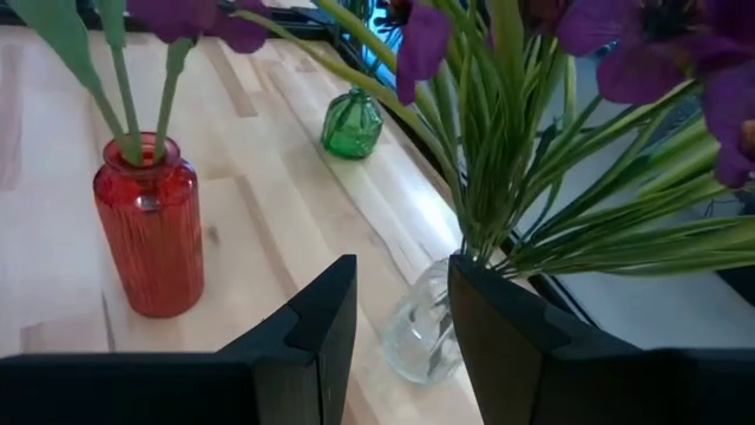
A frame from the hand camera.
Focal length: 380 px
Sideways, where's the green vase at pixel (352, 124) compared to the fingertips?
3.7 cm left
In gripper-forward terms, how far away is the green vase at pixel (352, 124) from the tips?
34.1 cm
